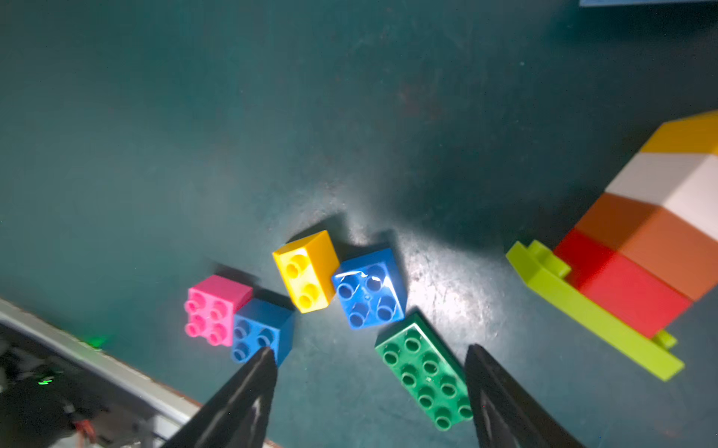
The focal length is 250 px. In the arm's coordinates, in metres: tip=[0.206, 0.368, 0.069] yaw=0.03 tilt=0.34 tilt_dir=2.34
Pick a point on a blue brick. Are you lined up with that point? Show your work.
Blue brick: pixel (367, 280)
Spot straight below the gripper: (381, 309)
Offset right in the image ≈ -0.008 m
Offset up in the image ≈ 0.013 m
Image right, in the arm's axes = (cos(yaw), sin(yaw)) = (cos(0.03), sin(0.03)) = (1.000, 0.030)
Image up, in the arm's axes = (-sin(yaw), cos(yaw)) = (-0.030, 1.000)
Move = offset right · image right + offset up · image up = -0.008 · (1.000, 0.030) + 0.013 · (-0.030, 1.000) = (-0.008, 0.013) m
New position = tip + move = (0.206, 0.368) + (-0.008, 0.013) = (0.198, 0.381) m
Length of the move = √((-0.008)² + 0.013²) = 0.015 m
Lined up (within 0.02 m)? 0.015 < 0.02, so yes
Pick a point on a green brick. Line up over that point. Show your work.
Green brick: pixel (425, 366)
Spot straight below the gripper: (381, 309)
Offset right in the image ≈ 0.024 m
Offset up in the image ≈ -0.038 m
Image right, in the arm's axes = (cos(yaw), sin(yaw)) = (cos(0.03), sin(0.03)) = (1.000, 0.030)
Image up, in the arm's axes = (-sin(yaw), cos(yaw)) = (-0.030, 1.000)
Move = offset right · image right + offset up · image up = 0.024 · (1.000, 0.030) + (-0.038) · (-0.030, 1.000) = (0.025, -0.037) m
New position = tip + move = (0.206, 0.368) + (0.025, -0.037) = (0.231, 0.331) m
Length of the move = √(0.025² + (-0.037)²) = 0.045 m
Lined up already (within 0.02 m)? 0.045 ≥ 0.02, so no
